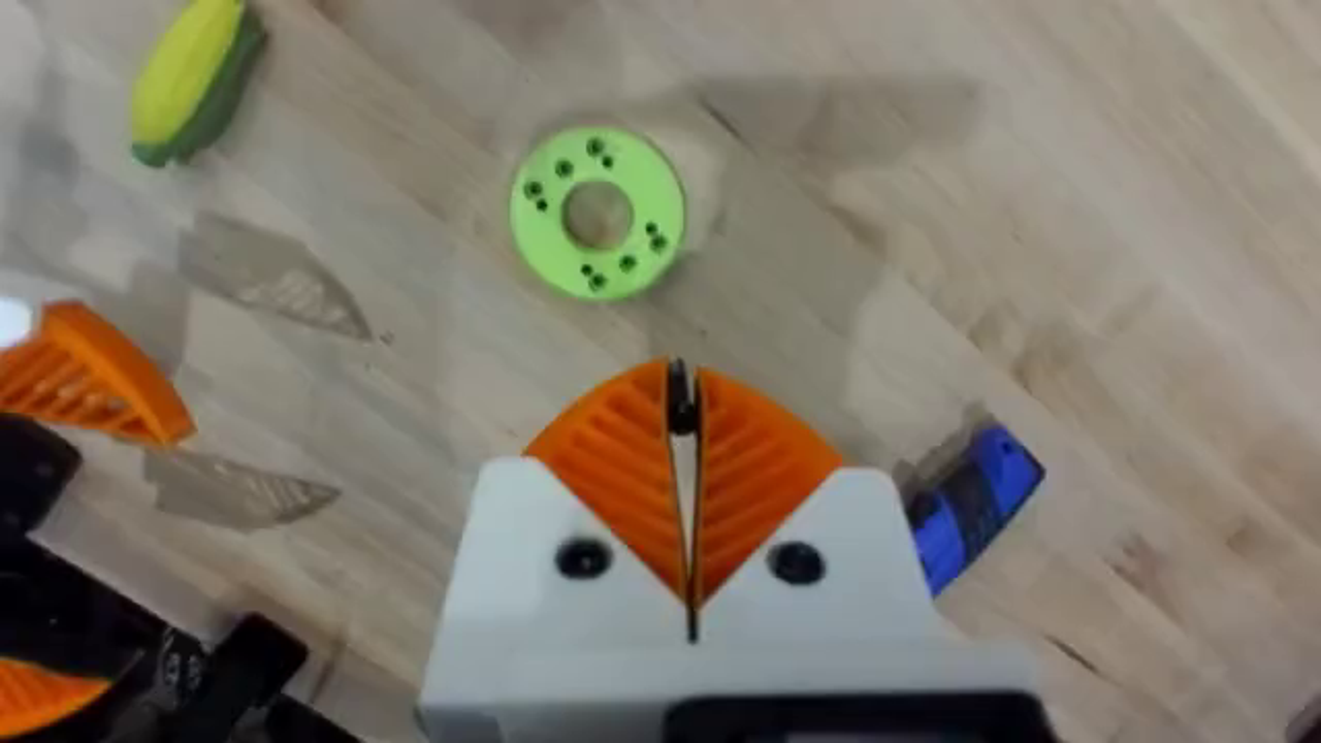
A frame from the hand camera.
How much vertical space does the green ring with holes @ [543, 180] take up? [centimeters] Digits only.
1.9
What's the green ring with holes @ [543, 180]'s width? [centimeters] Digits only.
8.8
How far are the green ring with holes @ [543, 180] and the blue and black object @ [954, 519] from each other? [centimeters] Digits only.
28.8
